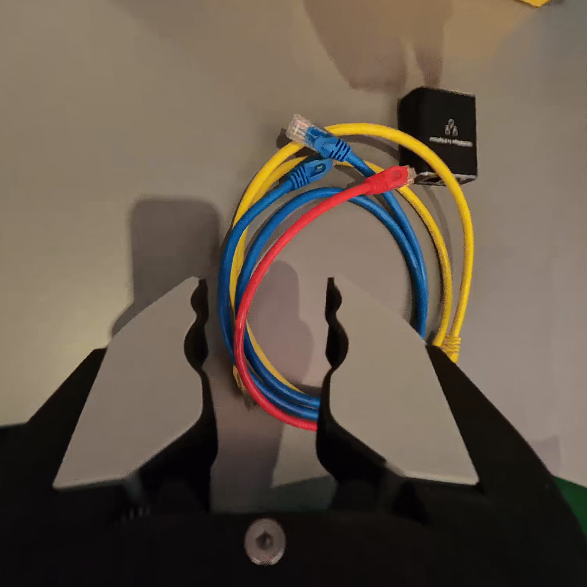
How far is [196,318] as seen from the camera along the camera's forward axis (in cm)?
10.2

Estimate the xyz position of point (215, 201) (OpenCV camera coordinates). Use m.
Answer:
(-0.047, -0.054, 0.199)

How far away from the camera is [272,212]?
213mm

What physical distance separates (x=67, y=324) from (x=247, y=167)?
132mm

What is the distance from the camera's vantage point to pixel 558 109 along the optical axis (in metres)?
0.32

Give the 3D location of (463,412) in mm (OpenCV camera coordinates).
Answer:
(36, 26, 77)

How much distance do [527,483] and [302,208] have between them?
184mm

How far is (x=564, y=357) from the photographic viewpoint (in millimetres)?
326

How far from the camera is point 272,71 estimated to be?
214 millimetres

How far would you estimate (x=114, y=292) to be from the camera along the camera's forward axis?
0.18 meters

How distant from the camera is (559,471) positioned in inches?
12.74

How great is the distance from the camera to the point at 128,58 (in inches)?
7.10

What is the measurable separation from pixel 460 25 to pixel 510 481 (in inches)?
12.92

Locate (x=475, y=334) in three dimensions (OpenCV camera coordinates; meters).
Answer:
(0.140, 0.033, 0.283)

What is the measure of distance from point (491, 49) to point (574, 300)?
22.5cm

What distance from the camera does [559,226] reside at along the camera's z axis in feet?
1.06

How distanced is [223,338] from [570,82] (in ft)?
1.24

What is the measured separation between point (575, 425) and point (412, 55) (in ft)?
1.13
